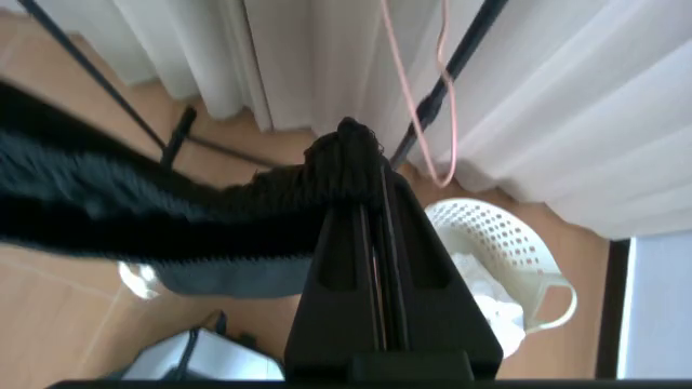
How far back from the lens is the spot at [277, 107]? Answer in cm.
120.4 cm
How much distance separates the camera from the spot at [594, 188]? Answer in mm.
1111 mm
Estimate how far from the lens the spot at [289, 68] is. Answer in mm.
1020 mm
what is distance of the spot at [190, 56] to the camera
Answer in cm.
104.1 cm
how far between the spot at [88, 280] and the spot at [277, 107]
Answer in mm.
876 mm
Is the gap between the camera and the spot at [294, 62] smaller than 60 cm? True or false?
False
